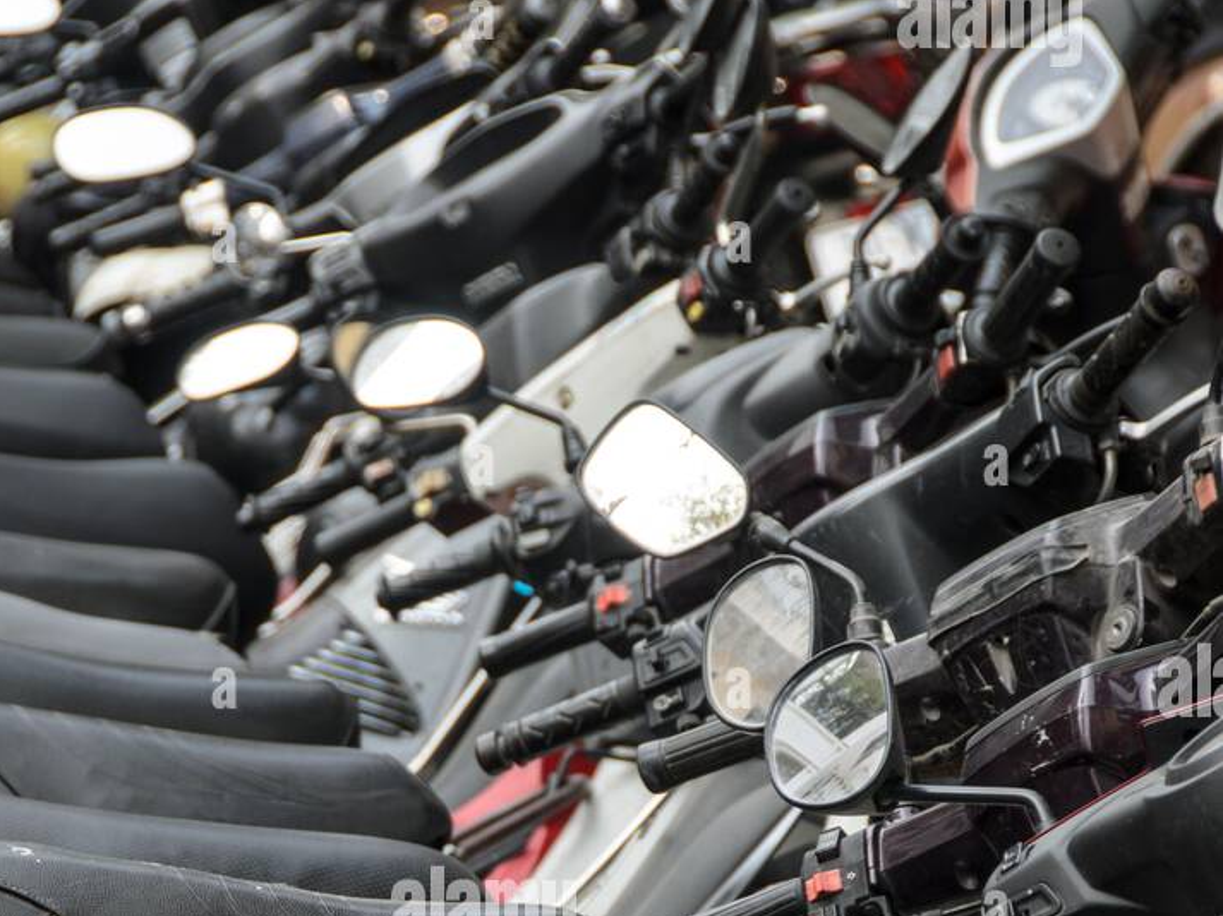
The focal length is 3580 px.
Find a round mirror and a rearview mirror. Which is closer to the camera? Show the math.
Round mirror: at (832, 731), depth ≈ 186.1 cm
Rearview mirror: at (662, 484), depth ≈ 225.4 cm
Comparison: 186.1 < 225.4
Closer to the camera: round mirror
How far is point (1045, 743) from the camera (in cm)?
187.4
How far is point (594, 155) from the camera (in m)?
3.266
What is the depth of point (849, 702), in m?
1.862
